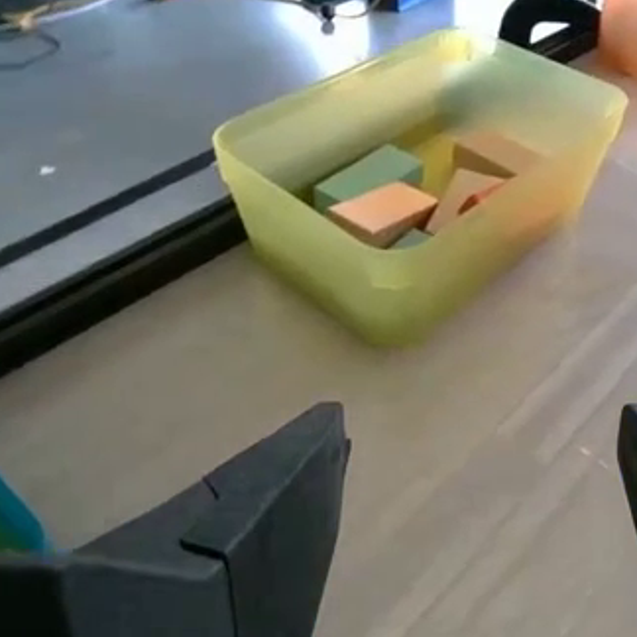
- Looking from the camera, where would a wedge on the tan cube near (492, 154) stop it from drifting sideways into the tan block near (392, 209), left or right?
A. left
B. right
- A. left
- Suppose the tan block near (392, 209) slid a tiny bit right within the picture. Would its on-screen distance from the tan cube near (492, 154) grow?
A. no
B. yes
- A. no
